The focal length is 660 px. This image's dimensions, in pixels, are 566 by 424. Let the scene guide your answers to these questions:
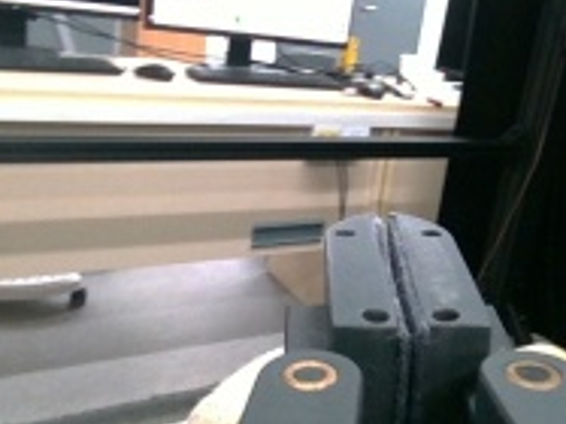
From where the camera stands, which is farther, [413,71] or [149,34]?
[413,71]

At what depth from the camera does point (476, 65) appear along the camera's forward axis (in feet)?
5.03

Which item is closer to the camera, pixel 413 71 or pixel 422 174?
pixel 422 174

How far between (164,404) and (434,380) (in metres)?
1.64

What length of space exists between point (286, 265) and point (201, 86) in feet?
2.85

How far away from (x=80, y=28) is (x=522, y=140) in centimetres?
130.7

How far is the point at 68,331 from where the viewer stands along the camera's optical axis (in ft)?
6.29

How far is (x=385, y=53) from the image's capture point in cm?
267.7

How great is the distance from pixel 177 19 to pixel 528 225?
3.578ft

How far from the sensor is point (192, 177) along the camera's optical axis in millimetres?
1596

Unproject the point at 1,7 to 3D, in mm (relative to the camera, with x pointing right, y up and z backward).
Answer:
(-683, 497, -1646)

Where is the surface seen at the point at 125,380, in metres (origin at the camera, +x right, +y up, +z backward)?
(-0.407, -0.437, -1.715)

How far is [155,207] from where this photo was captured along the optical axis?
158.1cm

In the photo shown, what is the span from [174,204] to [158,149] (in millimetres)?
406

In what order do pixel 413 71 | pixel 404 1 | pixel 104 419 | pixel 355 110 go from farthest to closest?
pixel 404 1 > pixel 413 71 > pixel 355 110 > pixel 104 419

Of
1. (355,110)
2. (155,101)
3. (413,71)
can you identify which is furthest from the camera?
(413,71)

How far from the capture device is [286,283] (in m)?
2.34

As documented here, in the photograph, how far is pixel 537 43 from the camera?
1.54 metres

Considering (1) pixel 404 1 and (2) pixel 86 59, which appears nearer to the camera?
(2) pixel 86 59

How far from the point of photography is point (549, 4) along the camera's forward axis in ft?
4.95

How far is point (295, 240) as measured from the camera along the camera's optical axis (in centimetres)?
180.1

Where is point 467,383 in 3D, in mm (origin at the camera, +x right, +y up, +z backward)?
(23, -22, -81)

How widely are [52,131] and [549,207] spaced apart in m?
1.21
